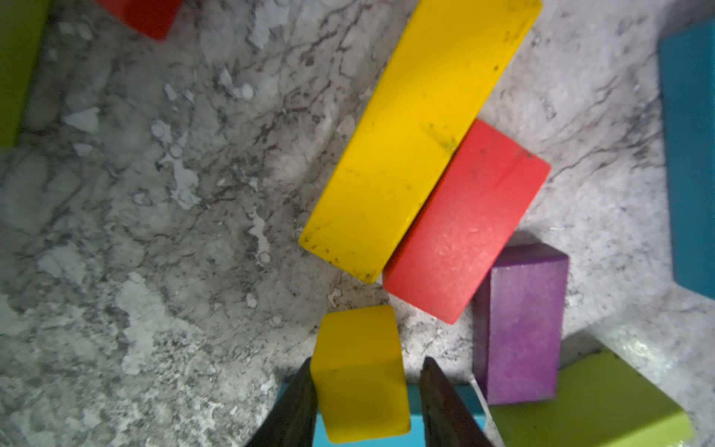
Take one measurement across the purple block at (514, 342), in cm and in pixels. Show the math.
Real size ≈ 6.0 cm
Opposite edges: (508, 404), (524, 244)
Size in pixels = √((524 − 508)² + (404 − 244)²) = 161 px
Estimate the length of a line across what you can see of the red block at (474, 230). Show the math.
Real size ≈ 3.0 cm
Opposite edges: (426, 201), (503, 248)
Size in pixels = √((503 − 426)² + (248 − 201)²) = 90 px
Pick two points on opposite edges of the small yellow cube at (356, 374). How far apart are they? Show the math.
Real size ≈ 2.8 cm
Opposite edges: (312, 381), (403, 368)
Size in pixels = √((403 − 312)² + (381 − 368)²) = 92 px
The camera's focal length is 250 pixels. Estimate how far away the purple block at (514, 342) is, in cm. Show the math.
Depth = focal length × real size ÷ size in pixels = 250 × 6.0 ÷ 161 = 9.3 cm
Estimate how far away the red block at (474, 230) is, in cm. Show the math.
Depth = focal length × real size ÷ size in pixels = 250 × 3.0 ÷ 90 = 8.3 cm
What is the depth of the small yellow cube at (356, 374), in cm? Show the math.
Depth = focal length × real size ÷ size in pixels = 250 × 2.8 ÷ 92 = 7.6 cm
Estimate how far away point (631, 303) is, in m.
0.105
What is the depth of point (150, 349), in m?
0.108
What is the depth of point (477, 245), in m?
0.081
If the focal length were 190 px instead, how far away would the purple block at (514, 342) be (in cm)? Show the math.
Depth = focal length × real size ÷ size in pixels = 190 × 6.0 ÷ 161 = 7.1 cm
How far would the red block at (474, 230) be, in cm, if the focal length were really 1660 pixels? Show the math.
Depth = focal length × real size ÷ size in pixels = 1660 × 3.0 ÷ 90 = 55.3 cm
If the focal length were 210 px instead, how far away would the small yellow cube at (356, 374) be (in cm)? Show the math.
Depth = focal length × real size ÷ size in pixels = 210 × 2.8 ÷ 92 = 6.4 cm
